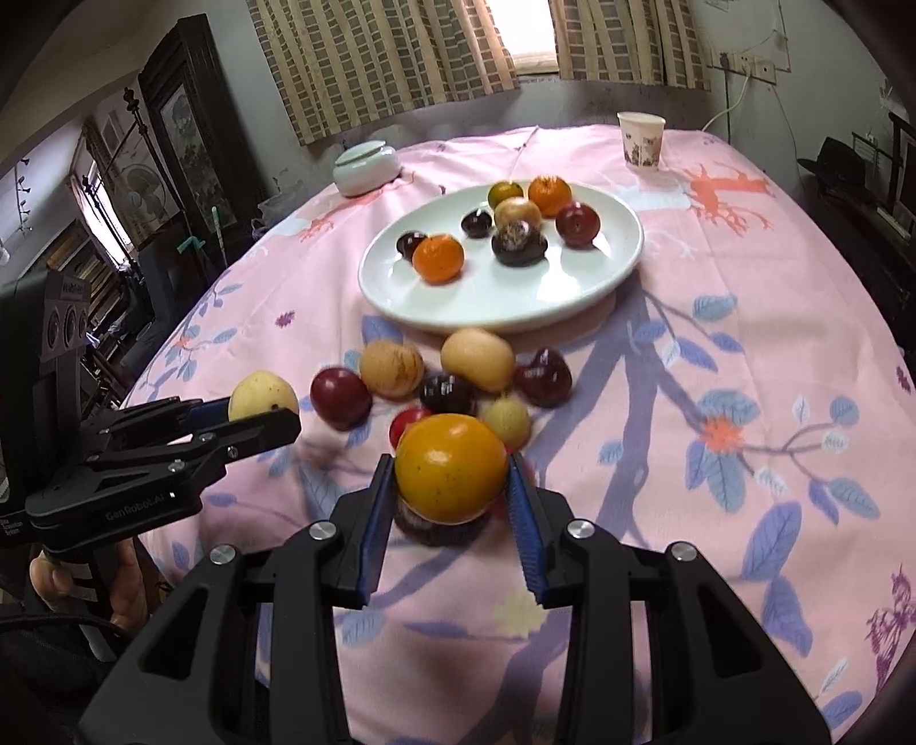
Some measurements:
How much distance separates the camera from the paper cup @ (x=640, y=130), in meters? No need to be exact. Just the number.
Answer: 0.35
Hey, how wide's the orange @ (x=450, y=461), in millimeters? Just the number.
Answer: 35
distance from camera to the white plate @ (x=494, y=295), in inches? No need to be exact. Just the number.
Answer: 11
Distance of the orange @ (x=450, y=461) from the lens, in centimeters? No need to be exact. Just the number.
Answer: 10
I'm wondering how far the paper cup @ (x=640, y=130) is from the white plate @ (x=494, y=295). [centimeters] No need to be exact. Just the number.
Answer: 36
